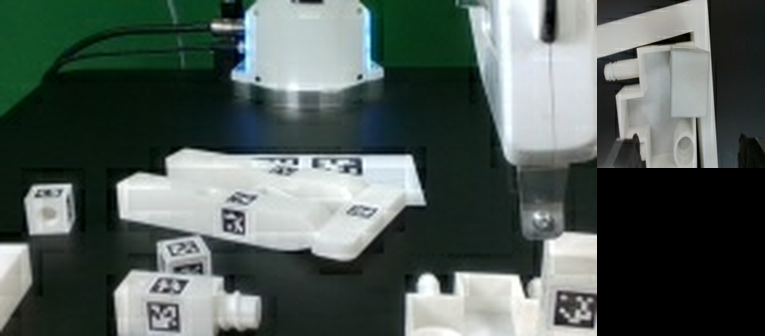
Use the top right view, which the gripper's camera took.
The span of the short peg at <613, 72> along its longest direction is 46 mm.
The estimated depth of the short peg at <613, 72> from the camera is 160 mm.
